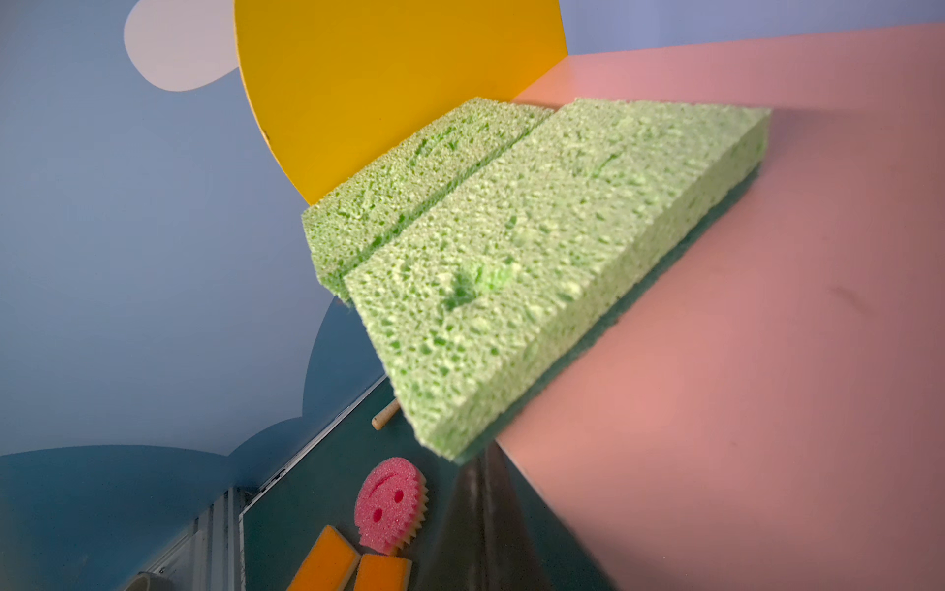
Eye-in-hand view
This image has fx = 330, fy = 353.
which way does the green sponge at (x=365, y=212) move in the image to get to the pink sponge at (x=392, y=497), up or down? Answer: down
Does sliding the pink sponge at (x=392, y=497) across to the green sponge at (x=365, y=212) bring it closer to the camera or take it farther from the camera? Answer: closer
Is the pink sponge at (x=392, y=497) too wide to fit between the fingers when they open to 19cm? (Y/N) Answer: N
